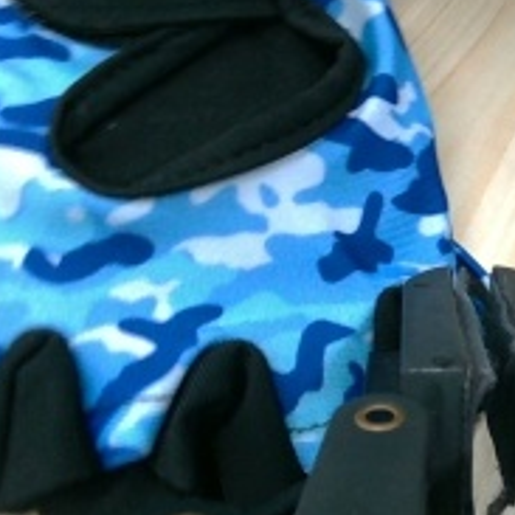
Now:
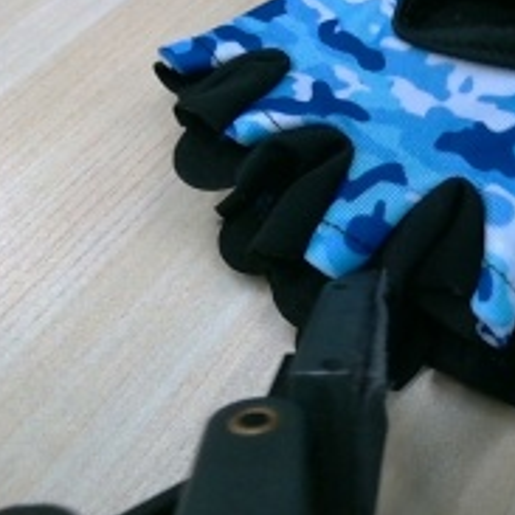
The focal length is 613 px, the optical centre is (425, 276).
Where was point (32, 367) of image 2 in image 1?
out of view
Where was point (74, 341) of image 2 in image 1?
out of view
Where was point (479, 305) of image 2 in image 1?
moved
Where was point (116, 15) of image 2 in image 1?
out of view
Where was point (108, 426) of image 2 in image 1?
out of view
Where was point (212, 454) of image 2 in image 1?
on the gripper
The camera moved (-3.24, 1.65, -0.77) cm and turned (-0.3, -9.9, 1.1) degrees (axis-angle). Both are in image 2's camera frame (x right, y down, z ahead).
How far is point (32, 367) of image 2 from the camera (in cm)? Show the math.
Same point in image 1: out of view, so can't triangulate
Depth by eye ≈ 11.1 cm
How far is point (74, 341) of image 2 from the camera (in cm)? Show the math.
Same point in image 1: out of view, so can't triangulate
Depth by eye ≈ 11.3 cm
